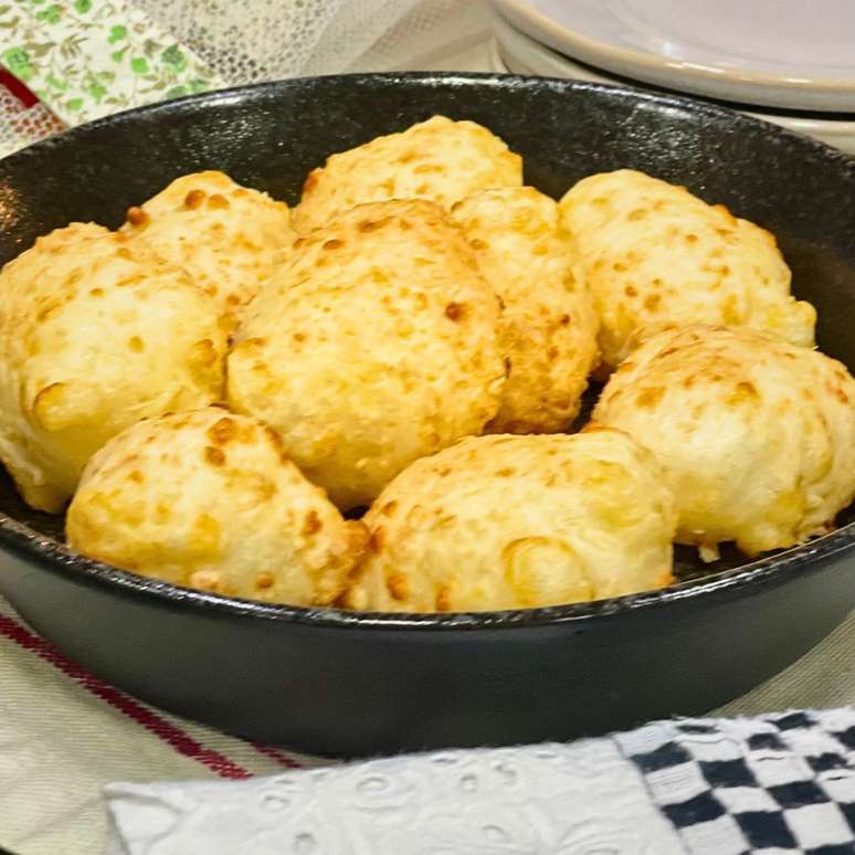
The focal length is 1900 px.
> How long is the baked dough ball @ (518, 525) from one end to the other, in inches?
The longest side of the baked dough ball @ (518, 525) is approximately 2.8 in.
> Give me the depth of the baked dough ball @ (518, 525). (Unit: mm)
Relative to the camera, the baked dough ball @ (518, 525) sits at a depth of 426 mm.
